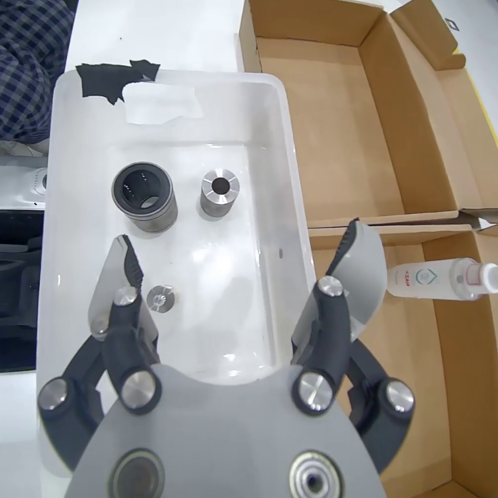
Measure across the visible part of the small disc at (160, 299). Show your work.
True span ≈ 2.4 cm
Endpoints: (160, 285), (160, 313)
Apparent span = 313 − 285 = 28 px
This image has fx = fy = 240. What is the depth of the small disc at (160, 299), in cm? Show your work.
Distance from the camera = focal length × true span ÷ apparent span = 240 × 2.4 ÷ 28 = 20.6 cm
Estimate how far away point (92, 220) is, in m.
0.26
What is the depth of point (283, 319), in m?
0.24
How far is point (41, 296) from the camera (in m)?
0.15
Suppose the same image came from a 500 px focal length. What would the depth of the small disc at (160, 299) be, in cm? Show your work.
Distance from the camera = focal length × true span ÷ apparent span = 500 × 2.4 ÷ 28 = 42.9 cm
